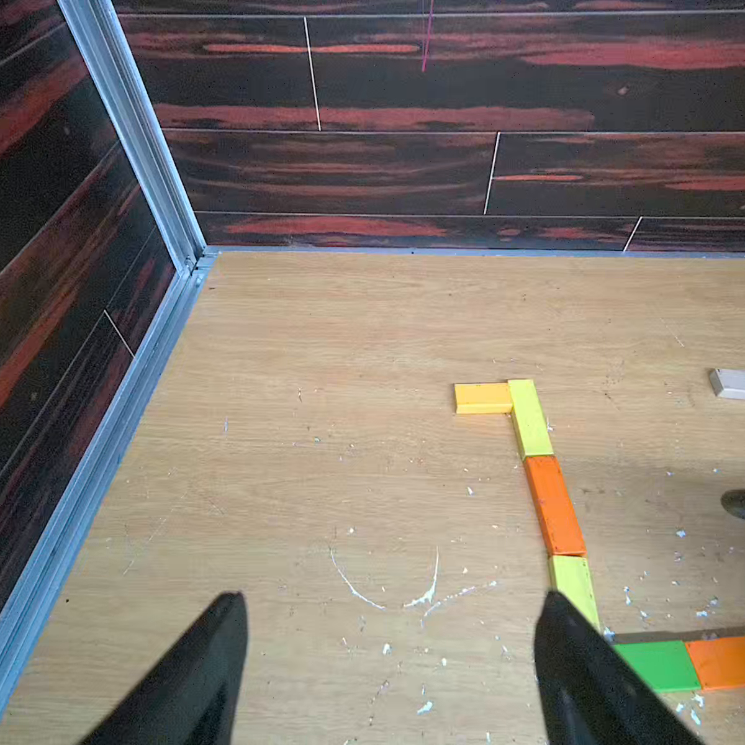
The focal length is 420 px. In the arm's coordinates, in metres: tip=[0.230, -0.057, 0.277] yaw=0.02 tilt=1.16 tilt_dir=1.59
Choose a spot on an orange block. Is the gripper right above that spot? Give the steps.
Orange block: at (555, 510)
Spot straight below the gripper: (380, 703)
Offset right in the image ≈ 0.158 m
Offset up in the image ≈ 0.130 m
Image right, in the arm's axes = (cos(yaw), sin(yaw)) = (cos(0.02), sin(0.02)) = (1.000, 0.020)
Image up, in the arm's axes = (-sin(yaw), cos(yaw)) = (-0.020, 1.000)
Move = offset right * image right + offset up * image up = 0.158 * (1.000, 0.020) + 0.130 * (-0.020, 1.000) = (0.155, 0.133) m
Goal = tip + move = (0.230, -0.057) + (0.155, 0.133) = (0.385, 0.076) m
Distance to move = sqrt(0.155^2 + 0.133^2) = 0.204 m
Lined up (within 0.02 m)? 0.204 >= 0.02, so no
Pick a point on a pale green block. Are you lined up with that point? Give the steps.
Pale green block: at (526, 405)
Spot straight below the gripper: (380, 703)
Offset right in the image ≈ 0.155 m
Offset up in the image ≈ 0.238 m
Image right, in the arm's axes = (cos(yaw), sin(yaw)) = (cos(0.02), sin(0.02)) = (1.000, 0.020)
Image up, in the arm's axes = (-sin(yaw), cos(yaw)) = (-0.020, 1.000)
Move = offset right * image right + offset up * image up = 0.155 * (1.000, 0.020) + 0.238 * (-0.020, 1.000) = (0.150, 0.241) m
Goal = tip + move = (0.230, -0.057) + (0.150, 0.241) = (0.380, 0.184) m
Distance to move = sqrt(0.150^2 + 0.241^2) = 0.284 m
Lined up (within 0.02 m)? 0.284 >= 0.02, so no
